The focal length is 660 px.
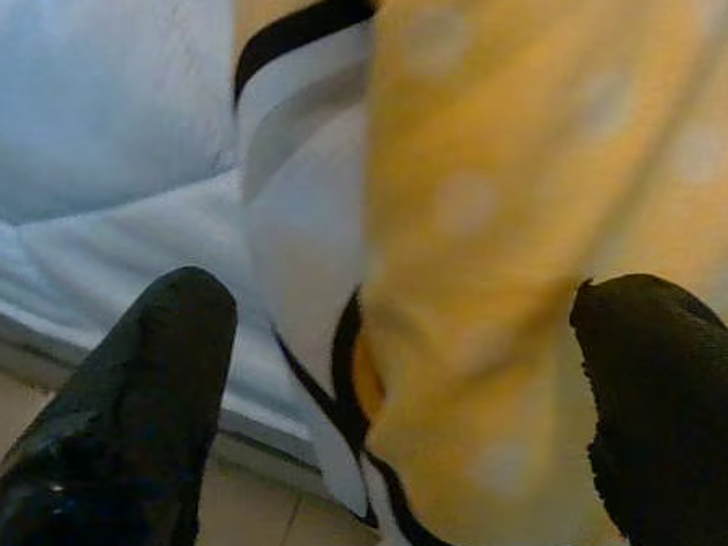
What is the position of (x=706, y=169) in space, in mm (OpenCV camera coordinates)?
(55, -17, 106)

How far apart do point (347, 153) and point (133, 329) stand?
5.6 centimetres

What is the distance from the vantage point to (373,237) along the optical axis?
0.118 meters

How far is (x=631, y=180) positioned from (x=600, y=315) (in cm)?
2.4

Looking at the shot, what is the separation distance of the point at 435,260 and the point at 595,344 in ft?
0.095

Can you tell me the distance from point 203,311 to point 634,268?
0.070 meters

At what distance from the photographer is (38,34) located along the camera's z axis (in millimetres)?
152

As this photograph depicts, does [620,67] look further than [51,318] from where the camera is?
No

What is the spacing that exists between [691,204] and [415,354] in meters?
0.053

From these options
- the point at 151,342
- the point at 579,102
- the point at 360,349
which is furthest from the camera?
the point at 360,349

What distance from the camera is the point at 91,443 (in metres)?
0.062

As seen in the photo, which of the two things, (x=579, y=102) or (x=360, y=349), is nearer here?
(x=579, y=102)

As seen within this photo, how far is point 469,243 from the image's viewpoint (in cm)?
10.6

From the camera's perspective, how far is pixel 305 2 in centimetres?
11.3

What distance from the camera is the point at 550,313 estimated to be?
0.109 metres

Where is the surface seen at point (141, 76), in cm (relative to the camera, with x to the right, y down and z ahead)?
(-5.2, -4.6, 15.1)

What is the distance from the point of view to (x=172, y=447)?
0.224 feet

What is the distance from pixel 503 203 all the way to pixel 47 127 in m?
0.118

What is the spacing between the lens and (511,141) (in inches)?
3.91

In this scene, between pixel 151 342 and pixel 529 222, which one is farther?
pixel 529 222

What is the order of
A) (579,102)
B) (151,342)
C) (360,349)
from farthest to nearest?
(360,349) > (579,102) > (151,342)

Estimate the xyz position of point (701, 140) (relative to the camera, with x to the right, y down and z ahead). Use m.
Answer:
(0.054, -0.021, 0.105)

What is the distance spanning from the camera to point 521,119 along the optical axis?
9.8cm
